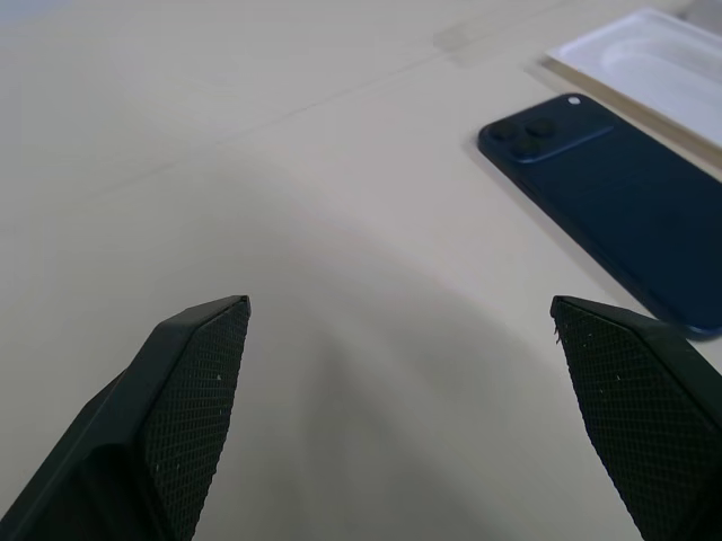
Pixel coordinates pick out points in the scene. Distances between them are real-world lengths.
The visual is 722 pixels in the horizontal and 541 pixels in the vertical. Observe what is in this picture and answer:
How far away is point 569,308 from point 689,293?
0.355ft

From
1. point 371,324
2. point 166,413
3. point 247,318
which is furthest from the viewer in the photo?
point 371,324

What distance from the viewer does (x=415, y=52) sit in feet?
1.01

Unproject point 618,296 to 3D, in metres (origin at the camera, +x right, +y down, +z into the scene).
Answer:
(0.103, 0.011, 0.174)

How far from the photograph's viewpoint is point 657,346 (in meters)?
0.07

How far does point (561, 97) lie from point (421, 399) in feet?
0.62

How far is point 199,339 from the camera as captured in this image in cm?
7.5

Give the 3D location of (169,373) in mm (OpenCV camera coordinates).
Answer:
(-28, 15, 65)

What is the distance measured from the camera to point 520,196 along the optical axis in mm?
215

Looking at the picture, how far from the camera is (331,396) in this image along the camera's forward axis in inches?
6.14

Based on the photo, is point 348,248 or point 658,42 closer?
point 348,248

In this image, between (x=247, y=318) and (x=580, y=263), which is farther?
(x=580, y=263)

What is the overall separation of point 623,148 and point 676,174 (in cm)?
2.7

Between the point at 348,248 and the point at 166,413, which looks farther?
the point at 348,248

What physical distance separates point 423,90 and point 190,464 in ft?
0.87

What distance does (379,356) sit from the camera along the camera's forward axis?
0.16 meters

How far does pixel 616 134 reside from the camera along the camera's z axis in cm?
22.2

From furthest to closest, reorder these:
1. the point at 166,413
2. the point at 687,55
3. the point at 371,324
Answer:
the point at 687,55, the point at 371,324, the point at 166,413

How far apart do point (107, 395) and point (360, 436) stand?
9.5 cm

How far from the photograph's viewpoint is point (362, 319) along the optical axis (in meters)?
0.18

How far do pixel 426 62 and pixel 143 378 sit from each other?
0.29 meters

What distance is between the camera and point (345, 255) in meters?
0.20

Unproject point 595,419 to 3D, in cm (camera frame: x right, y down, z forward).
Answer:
(4.5, 2.8, 8.3)
